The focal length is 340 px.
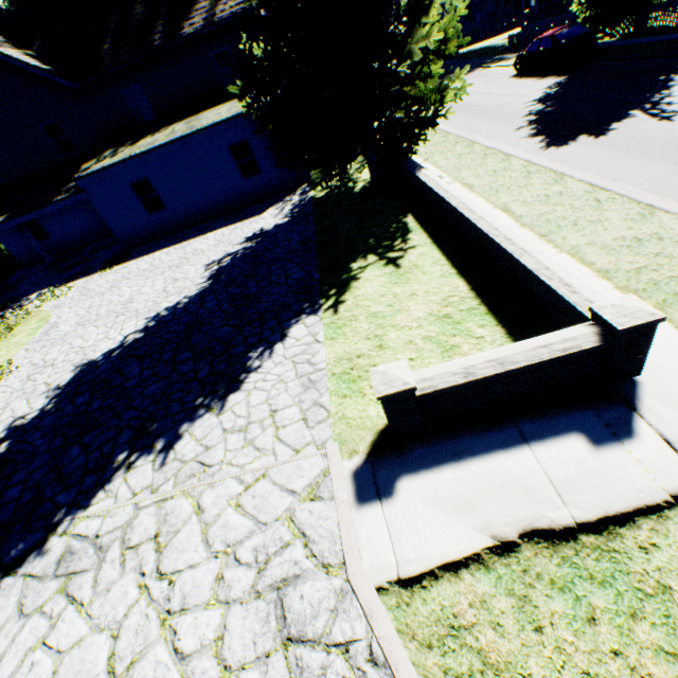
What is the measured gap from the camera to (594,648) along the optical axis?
243cm

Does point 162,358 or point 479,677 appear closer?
point 479,677

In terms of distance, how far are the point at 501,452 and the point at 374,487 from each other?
4.73 ft

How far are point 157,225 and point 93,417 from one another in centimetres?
1320

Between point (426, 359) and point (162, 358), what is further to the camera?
point (162, 358)

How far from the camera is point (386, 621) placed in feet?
9.49

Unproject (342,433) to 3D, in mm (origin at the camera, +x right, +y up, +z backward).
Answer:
(51, -1292, -4621)

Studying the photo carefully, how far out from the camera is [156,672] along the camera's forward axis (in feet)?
10.3

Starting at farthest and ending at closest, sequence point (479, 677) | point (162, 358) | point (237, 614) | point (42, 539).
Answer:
1. point (162, 358)
2. point (42, 539)
3. point (237, 614)
4. point (479, 677)

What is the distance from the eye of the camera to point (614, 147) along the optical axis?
29.0ft

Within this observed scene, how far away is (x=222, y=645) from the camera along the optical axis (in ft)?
10.3

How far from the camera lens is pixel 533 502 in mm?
3230

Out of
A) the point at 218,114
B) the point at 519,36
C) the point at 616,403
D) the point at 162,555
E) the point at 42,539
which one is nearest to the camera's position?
the point at 616,403

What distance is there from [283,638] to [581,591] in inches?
100

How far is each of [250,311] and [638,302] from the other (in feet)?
22.7

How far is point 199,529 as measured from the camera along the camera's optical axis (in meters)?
4.16

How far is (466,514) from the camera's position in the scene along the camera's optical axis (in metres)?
3.33

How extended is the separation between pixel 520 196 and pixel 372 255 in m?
3.80

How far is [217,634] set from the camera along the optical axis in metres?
3.23

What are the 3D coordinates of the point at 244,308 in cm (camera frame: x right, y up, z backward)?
(-232, 74, -830)

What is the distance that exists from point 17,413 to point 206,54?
1841 centimetres

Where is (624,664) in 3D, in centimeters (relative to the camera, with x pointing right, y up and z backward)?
(196, -224, -233)

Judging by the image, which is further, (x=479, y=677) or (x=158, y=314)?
(x=158, y=314)
